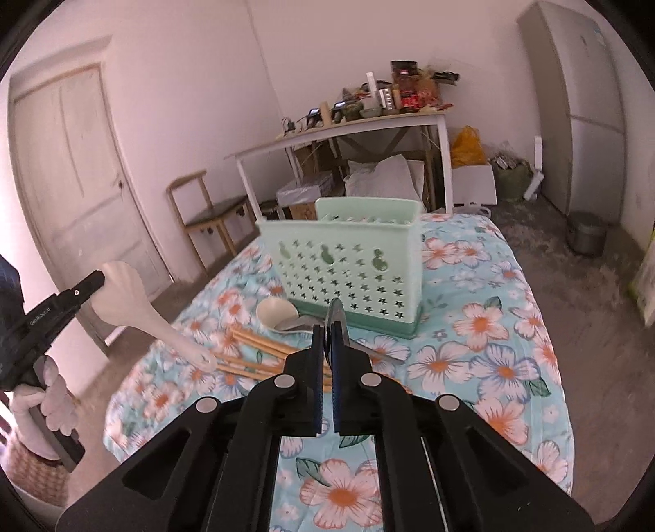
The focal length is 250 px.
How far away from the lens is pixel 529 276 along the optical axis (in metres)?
0.908

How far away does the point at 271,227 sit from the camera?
28.2 centimetres

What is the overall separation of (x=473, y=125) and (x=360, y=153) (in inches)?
39.82

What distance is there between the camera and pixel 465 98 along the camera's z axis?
144.1 centimetres

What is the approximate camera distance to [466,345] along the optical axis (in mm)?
231

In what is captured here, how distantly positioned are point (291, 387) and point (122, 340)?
6.015 ft

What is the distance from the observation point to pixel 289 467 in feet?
0.560

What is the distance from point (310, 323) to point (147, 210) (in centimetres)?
168.4

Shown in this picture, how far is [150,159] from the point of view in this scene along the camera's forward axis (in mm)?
1304

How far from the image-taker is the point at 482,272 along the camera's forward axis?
0.311m

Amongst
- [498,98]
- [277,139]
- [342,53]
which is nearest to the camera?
[277,139]

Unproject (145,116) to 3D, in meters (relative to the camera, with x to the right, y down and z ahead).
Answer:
(-1.251, -1.082, 1.174)

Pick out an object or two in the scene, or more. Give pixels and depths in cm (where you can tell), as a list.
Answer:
- metal spoon (335,312)
- mint green utensil holder (348,262): 25.4 cm
- small white spoon (276,313): 34.1 cm
- metal utensil (376,352): 26.0 cm
- paddle (135,305)
- floral tablecloth (491,360): 20.1 cm

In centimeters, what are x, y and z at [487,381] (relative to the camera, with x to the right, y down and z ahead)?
(15.7, 10.7, 18.8)

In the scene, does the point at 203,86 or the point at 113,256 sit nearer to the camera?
the point at 113,256

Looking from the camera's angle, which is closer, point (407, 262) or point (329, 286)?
point (407, 262)

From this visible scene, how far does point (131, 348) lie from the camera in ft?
3.794

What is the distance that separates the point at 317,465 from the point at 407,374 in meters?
0.125
